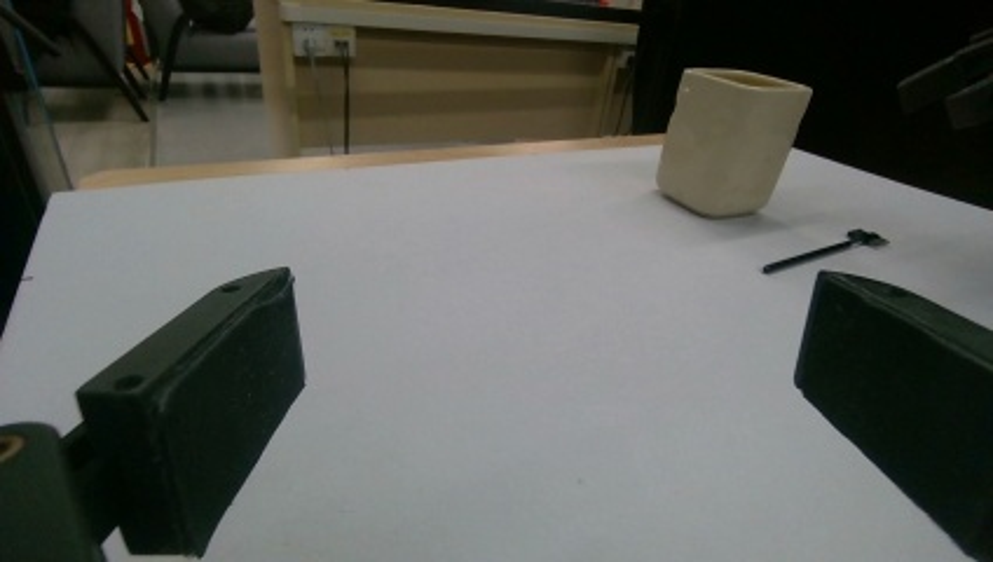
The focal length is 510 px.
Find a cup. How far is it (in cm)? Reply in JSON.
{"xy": [738, 108], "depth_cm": 38.3}
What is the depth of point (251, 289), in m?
0.081
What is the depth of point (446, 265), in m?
0.319
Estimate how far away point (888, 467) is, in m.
0.077
